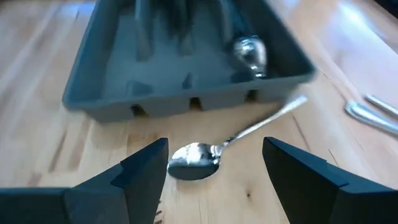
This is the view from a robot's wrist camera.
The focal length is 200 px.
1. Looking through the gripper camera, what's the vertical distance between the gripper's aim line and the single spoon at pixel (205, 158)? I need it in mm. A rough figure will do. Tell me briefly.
Looks like 45 millimetres down.
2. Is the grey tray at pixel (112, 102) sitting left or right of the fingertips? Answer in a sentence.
The answer is left.
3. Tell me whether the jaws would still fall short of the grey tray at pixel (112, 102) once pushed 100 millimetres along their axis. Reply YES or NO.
NO
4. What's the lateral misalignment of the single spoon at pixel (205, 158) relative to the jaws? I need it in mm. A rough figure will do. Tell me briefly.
About 5 millimetres to the left, I think.
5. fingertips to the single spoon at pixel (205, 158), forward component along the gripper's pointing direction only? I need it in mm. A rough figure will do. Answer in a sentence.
The single spoon at pixel (205, 158) is 57 millimetres ahead.
